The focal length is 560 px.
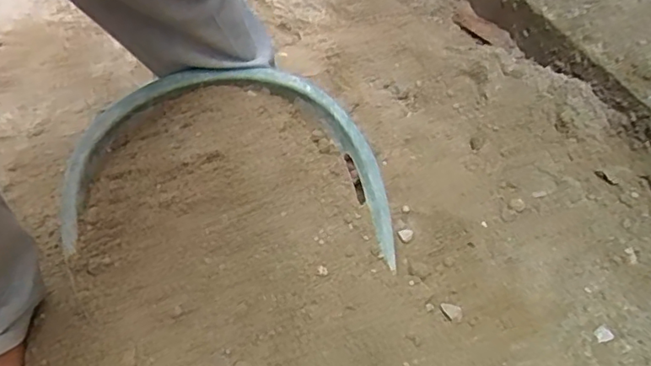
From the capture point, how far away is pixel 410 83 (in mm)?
1044

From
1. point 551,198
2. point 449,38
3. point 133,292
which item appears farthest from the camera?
point 449,38

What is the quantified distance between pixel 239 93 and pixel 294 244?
238mm

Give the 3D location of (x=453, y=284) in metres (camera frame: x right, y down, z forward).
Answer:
(0.182, 0.145, 0.792)

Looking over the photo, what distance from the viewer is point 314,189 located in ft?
2.586

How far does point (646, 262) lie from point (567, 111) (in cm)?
25.8

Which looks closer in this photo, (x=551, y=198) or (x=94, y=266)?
(x=94, y=266)

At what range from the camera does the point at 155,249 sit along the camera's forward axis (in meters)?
0.698

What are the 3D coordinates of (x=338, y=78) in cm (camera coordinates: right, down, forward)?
(2.4, -18.8, 100.4)

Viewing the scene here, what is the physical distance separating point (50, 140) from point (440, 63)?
70.0 centimetres

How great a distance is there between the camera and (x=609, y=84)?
86.5 centimetres

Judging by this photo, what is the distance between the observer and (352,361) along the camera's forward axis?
66.7 cm

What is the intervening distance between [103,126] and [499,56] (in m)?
0.678

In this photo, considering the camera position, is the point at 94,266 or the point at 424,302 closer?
the point at 94,266

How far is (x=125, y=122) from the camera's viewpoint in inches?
30.08

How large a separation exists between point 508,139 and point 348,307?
1.465ft

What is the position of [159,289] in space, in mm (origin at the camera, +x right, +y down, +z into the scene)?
(-207, 133, 695)

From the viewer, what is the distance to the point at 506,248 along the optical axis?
0.822 meters

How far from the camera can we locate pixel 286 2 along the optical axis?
1169 mm

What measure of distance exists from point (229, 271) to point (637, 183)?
0.631 m

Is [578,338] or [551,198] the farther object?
[551,198]

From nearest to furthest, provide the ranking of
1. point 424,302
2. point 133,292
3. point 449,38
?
point 133,292, point 424,302, point 449,38

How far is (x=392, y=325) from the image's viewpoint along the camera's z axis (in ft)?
2.293
